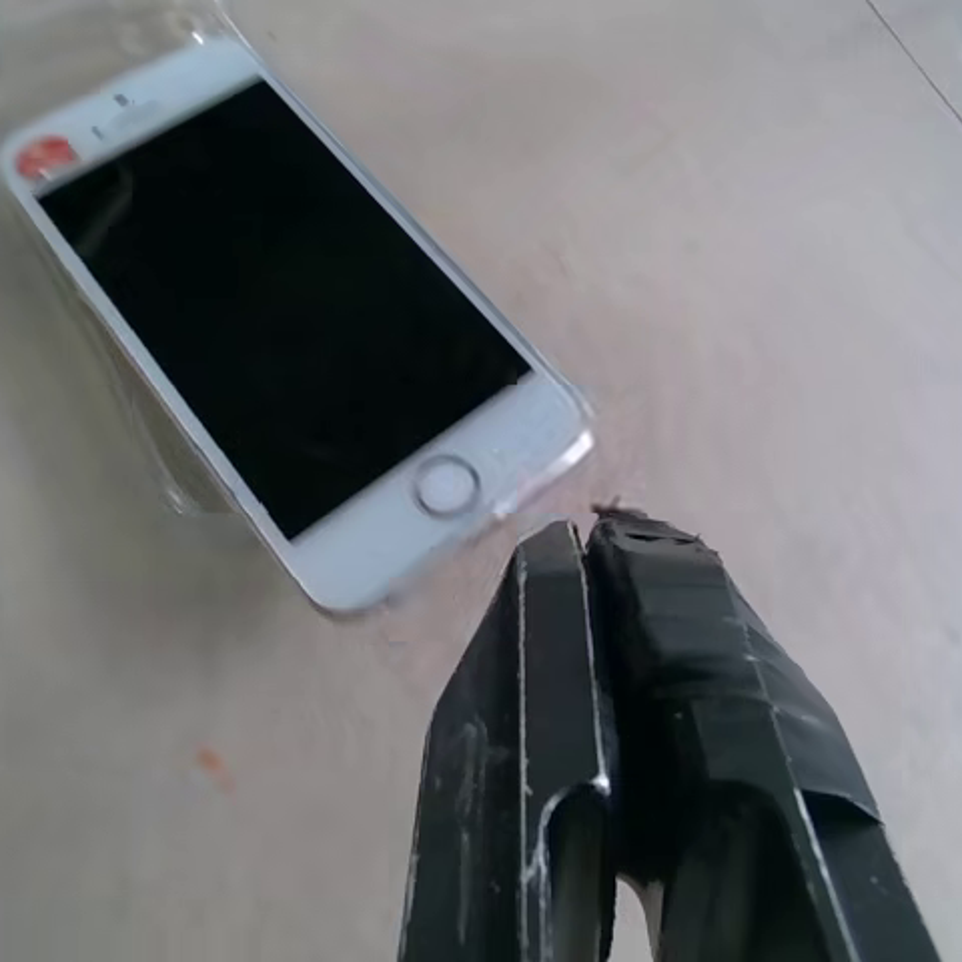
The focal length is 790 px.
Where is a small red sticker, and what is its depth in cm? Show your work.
Pixel: (43, 155)
Edge pixels: (16, 169), (71, 144)
Apparent size = sqrt((71 - 16)^2 + (169 - 144)^2) = 60 px
Actual size ≈ 1.2 cm
Depth = focal length * actual size / apparent size = 790 * 1.2 / 60 = 15.8 cm
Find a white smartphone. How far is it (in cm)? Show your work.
Pixel: (193, 145)
Edge pixels: (160, 397), (406, 215)
Apparent size = sqrt((406 - 160)^2 + (397 - 215)^2) = 306 px
Actual size ≈ 6.0 cm
Depth = focal length * actual size / apparent size = 790 * 6.0 / 306 = 15.5 cm
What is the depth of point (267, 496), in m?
0.132
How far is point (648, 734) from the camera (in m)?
0.062
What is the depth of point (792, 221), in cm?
19.1
